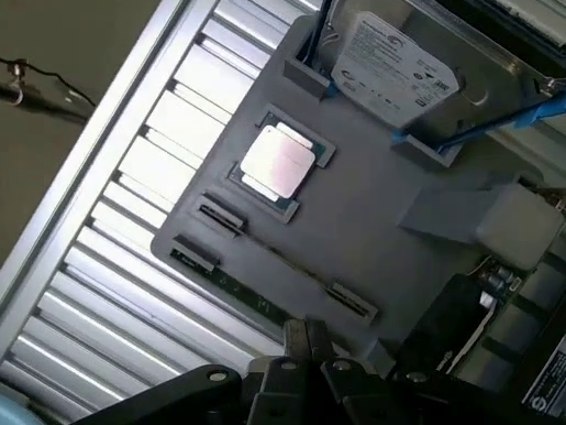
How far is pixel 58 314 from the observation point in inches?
12.83

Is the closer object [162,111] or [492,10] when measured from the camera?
[492,10]

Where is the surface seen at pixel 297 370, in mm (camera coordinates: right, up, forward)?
(3, -39, 107)

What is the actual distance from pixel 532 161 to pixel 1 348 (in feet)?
1.41

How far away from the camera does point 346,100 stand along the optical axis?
0.31 metres

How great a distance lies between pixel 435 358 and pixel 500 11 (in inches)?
7.19

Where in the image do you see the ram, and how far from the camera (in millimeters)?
(234, 284), 306 millimeters

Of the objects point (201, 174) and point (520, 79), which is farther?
point (201, 174)

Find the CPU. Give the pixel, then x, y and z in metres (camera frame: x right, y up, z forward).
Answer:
[277,161], at (-0.004, 0.035, 0.300)

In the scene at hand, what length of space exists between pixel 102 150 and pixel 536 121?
1.076ft

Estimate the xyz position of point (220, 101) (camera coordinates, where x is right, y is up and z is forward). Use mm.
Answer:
(-47, 82, 319)

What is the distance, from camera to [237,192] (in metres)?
0.31

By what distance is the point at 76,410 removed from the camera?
1.075ft

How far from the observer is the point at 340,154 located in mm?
314

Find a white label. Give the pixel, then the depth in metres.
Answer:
(392, 60), 0.217 metres

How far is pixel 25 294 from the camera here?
32.4 centimetres

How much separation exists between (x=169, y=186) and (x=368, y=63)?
0.554 feet

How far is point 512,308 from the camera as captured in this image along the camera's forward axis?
331 millimetres

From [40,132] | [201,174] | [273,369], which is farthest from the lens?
[40,132]

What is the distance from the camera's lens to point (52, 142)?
1168mm
